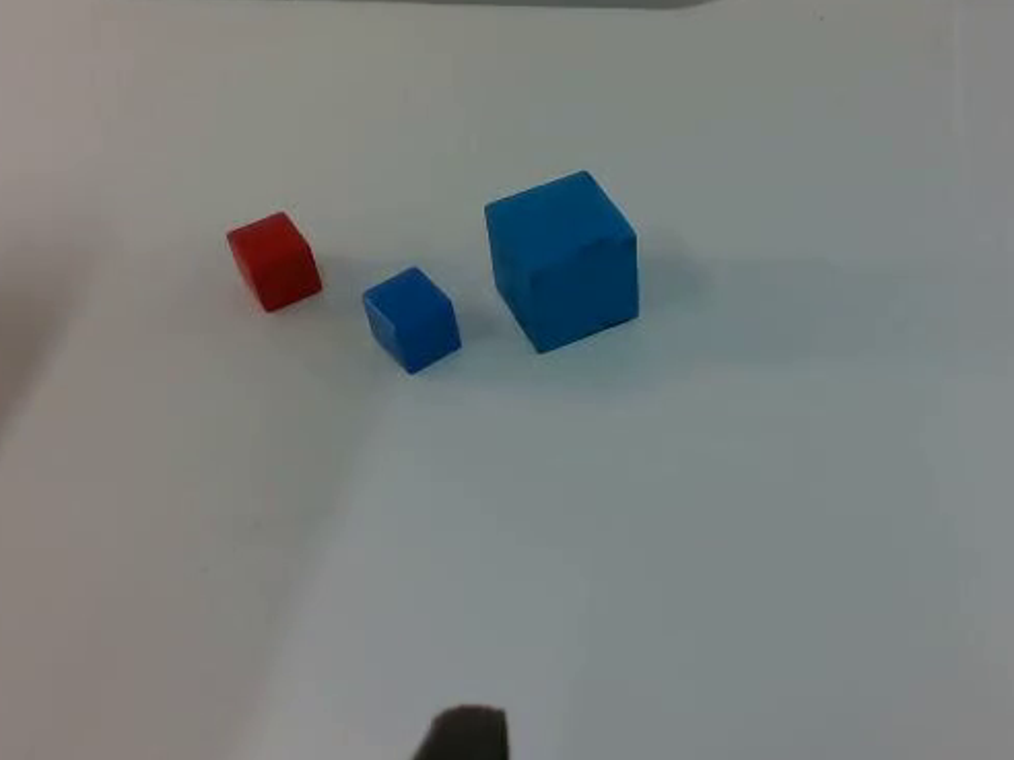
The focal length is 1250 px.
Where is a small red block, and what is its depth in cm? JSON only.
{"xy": [271, 252], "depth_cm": 56.0}
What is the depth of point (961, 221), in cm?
58.4
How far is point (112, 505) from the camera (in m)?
0.507
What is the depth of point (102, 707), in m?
0.446
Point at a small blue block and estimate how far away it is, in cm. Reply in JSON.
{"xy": [409, 312], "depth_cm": 52.9}
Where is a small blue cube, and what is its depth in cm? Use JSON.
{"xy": [559, 239], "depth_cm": 51.9}
